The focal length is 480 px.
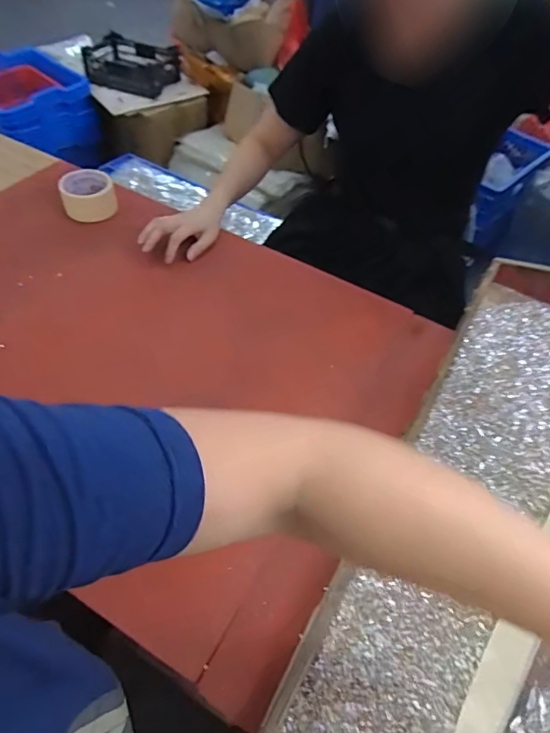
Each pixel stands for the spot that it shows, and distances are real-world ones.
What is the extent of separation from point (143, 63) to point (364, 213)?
76.36 inches

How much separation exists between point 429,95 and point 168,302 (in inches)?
26.82

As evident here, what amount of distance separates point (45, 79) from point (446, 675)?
285.5 cm

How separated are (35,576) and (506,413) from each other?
0.619 metres

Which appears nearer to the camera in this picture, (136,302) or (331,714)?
(331,714)

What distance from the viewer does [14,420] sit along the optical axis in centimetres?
20.5

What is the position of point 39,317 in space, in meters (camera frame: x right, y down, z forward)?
(-0.382, -0.080, 0.781)

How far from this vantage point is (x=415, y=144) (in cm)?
108.5

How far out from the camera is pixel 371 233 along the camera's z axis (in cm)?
100.5

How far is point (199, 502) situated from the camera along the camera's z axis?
0.785 ft

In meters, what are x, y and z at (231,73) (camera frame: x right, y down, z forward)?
(-0.203, -1.355, 2.205)

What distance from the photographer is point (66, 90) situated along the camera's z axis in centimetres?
220.8

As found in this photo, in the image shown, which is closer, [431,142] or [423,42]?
[423,42]

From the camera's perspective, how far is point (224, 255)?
848 millimetres

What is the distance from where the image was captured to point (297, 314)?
878 millimetres

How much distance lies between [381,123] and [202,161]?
1.370 meters

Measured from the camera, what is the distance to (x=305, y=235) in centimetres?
105.0

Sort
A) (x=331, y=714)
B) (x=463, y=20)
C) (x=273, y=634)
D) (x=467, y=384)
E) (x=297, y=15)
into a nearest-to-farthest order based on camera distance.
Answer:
(x=331, y=714)
(x=273, y=634)
(x=467, y=384)
(x=463, y=20)
(x=297, y=15)

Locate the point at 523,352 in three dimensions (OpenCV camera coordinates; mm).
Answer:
(380, -21, 730)

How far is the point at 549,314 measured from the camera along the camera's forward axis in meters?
0.792

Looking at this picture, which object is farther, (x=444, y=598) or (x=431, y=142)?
(x=431, y=142)

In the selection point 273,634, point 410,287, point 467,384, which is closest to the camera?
point 273,634

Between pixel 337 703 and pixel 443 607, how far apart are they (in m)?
0.143
